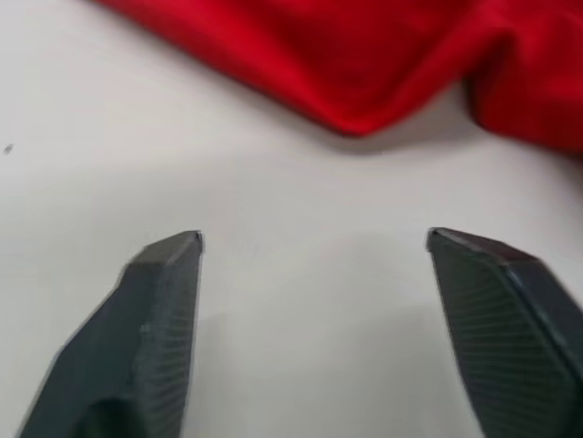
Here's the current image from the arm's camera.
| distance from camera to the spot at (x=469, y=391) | 8 cm |
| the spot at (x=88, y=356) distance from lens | 6 cm |
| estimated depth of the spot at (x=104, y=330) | 6 cm |
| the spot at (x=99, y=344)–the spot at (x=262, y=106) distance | 11 cm |
